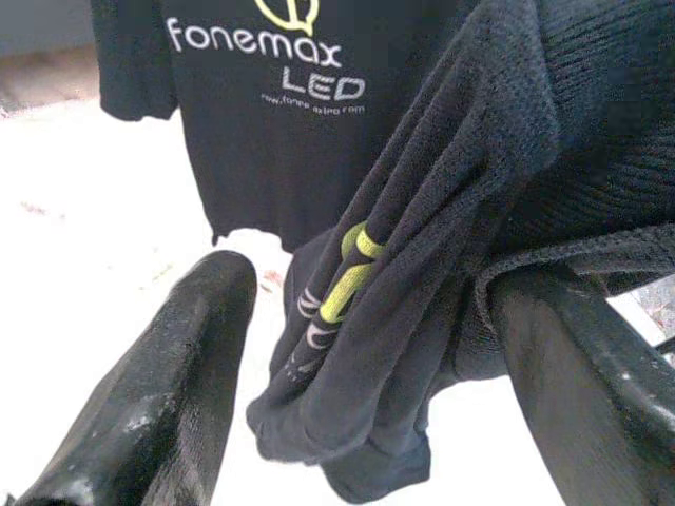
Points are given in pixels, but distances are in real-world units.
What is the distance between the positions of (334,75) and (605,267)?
1.381 ft

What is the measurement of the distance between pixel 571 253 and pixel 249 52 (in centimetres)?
45.5

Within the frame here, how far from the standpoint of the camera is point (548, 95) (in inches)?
2.55

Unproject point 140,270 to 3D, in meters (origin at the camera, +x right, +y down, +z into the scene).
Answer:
(-0.407, 0.025, 0.877)

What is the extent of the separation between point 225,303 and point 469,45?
6.1 cm

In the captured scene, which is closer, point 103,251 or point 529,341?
point 529,341

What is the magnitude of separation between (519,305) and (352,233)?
0.132 feet

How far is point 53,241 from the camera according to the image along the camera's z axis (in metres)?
0.878

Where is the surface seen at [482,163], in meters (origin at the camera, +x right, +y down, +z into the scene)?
(0.024, -0.016, 0.070)

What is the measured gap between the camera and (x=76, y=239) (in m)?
0.888

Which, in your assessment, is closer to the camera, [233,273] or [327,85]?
[233,273]

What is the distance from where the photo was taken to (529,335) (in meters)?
0.081

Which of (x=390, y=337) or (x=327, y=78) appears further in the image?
(x=327, y=78)

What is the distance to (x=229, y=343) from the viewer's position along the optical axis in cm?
8.0

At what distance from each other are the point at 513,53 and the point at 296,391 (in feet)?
0.361

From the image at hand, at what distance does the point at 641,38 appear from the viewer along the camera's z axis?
6.3 centimetres

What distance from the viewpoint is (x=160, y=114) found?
0.539 metres

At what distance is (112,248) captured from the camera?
0.890m

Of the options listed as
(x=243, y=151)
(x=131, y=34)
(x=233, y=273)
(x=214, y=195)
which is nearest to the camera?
(x=233, y=273)

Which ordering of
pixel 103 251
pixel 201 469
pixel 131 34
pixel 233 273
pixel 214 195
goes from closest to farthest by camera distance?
pixel 201 469 → pixel 233 273 → pixel 131 34 → pixel 214 195 → pixel 103 251

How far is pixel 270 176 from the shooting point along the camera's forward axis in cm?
62.3

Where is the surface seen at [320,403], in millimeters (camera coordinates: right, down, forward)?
(-5, 42, 122)
